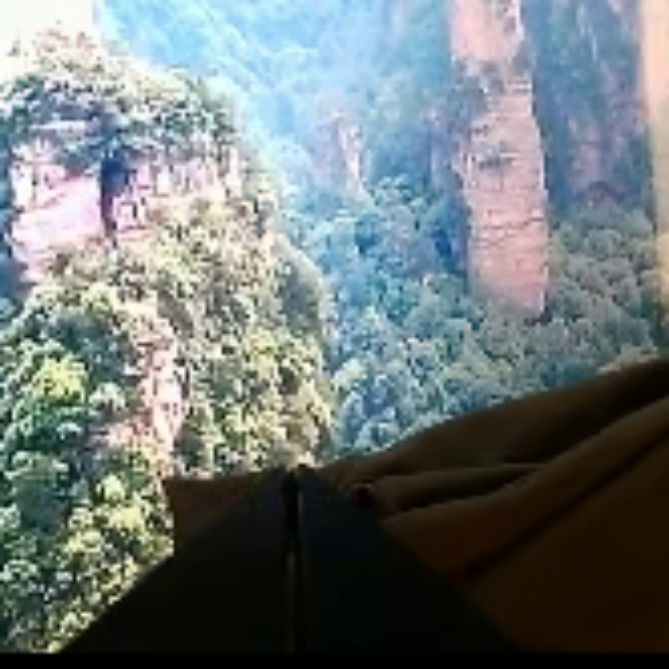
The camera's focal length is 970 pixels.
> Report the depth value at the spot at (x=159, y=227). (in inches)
Looks like 15.0 in.
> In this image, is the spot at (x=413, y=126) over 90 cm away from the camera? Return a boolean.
false
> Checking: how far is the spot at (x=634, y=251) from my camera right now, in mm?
470 mm, roughly.
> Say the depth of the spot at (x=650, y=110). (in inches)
Depth: 18.3 in.
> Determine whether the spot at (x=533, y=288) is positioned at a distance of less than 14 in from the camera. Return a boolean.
false
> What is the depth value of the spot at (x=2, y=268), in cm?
Maybe 35.9 cm.
